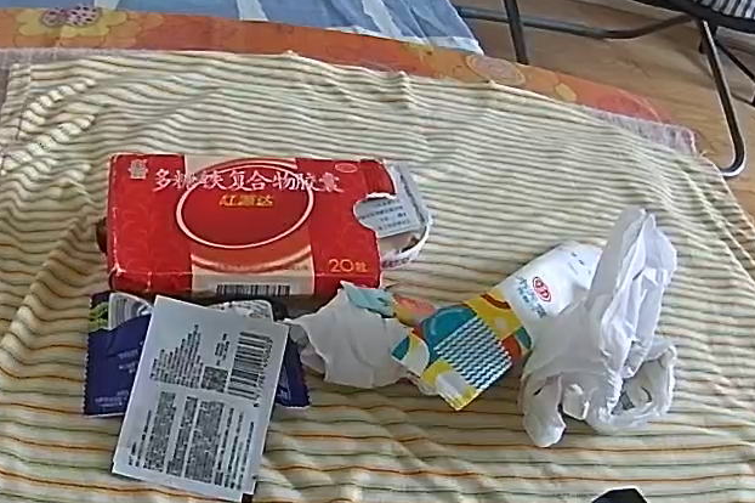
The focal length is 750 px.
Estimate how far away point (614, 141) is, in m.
0.57
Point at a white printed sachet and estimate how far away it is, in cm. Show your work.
Location: (204, 402)
Opposite edges: (180, 490), (220, 307)
Span in pixels = √((220 - 180)² + (490 - 307)²) = 187 px
Actual span ≈ 7.9 cm
Depth = focal length × actual span / span in pixels = 750 × 7.9 / 187 = 31.7 cm
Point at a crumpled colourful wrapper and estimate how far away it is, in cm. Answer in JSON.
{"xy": [459, 339], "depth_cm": 32.0}
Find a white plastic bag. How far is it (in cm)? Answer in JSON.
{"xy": [599, 339], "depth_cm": 30.2}
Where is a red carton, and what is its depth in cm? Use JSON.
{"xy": [247, 236], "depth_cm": 36.7}
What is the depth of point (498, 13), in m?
1.65
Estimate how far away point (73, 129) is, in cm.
46.9
